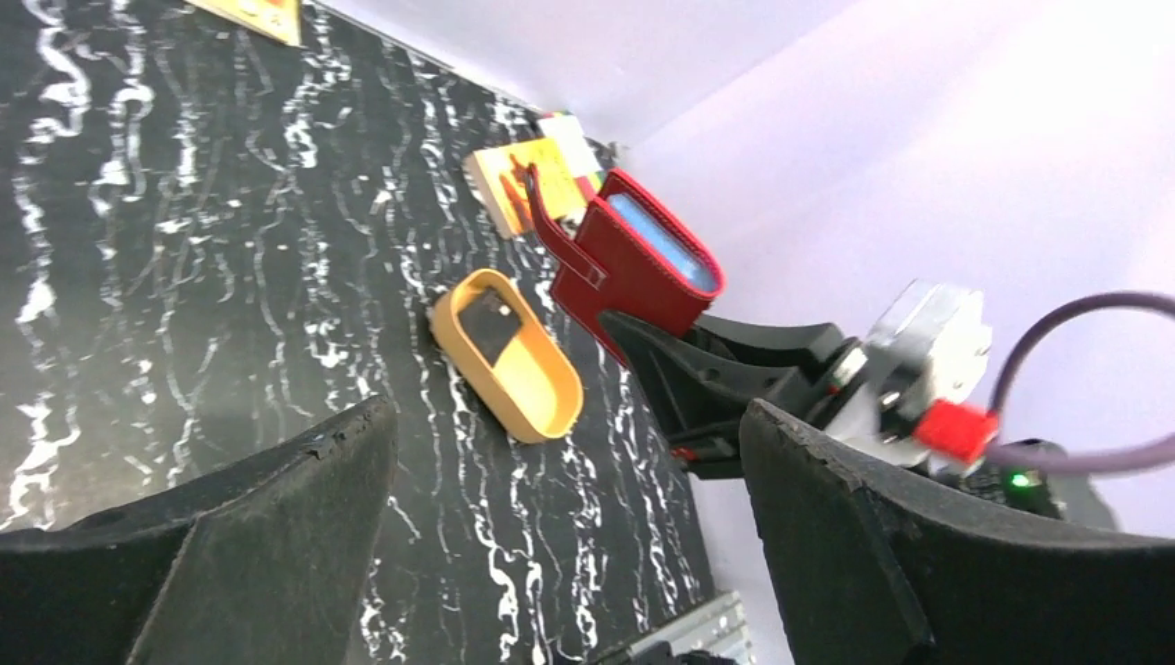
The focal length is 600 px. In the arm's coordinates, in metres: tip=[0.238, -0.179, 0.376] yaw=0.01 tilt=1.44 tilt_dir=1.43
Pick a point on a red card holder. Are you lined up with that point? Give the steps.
Red card holder: pixel (614, 276)
Spot straight below the gripper: (128, 553)
Gap right in the image ≈ 0.095 m
Gap up in the image ≈ 0.114 m
Image right, in the arm's axes = (cos(yaw), sin(yaw)) = (cos(0.01), sin(0.01)) = (1.000, 0.010)
Image up, in the arm's axes = (-sin(yaw), cos(yaw)) = (-0.010, 1.000)
Move = gap right × image right + gap up × image up = 0.095 × (1.000, 0.010) + 0.114 × (-0.010, 1.000) = (0.094, 0.115) m
New position = tip + move = (0.238, -0.179) + (0.094, 0.115) = (0.332, -0.064) m
Length of the move = √(0.094² + 0.115²) = 0.149 m
Lined up (within 0.02 m)? 0.149 ≥ 0.02, so no
